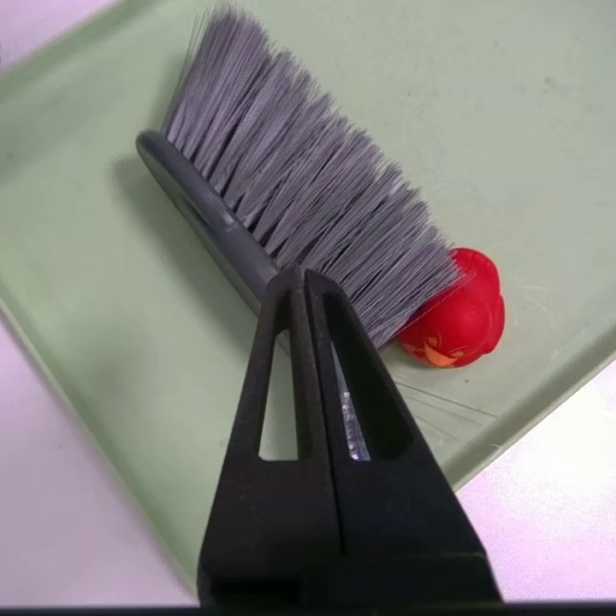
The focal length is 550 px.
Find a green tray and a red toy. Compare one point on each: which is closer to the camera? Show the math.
Green tray: at (588, 122), depth ~ 26.0 cm
Red toy: at (451, 334), depth ~ 20.3 cm
Comparison: 20.3 < 26.0
Closer to the camera: red toy
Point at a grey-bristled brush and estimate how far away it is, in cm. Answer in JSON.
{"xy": [280, 180], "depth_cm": 20.6}
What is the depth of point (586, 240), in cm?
24.9
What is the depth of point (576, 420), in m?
0.235
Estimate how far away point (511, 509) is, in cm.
22.9
